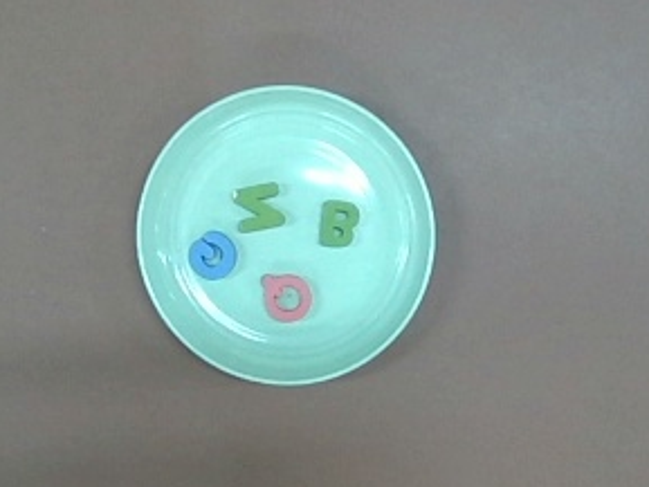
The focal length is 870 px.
Depth of the point at <441, 420> from the viewer? Round it. Don't use digits.
=> Twenty-four inches.
So how far away from us is the mint green plate at <171, 162> in this picture? Round it. Don't use digits.
=> Twenty-three inches.
How far off is the mint green plate at <171, 162> from the point at <389, 299>? Round it. Don't use digits.
=> Seven inches.
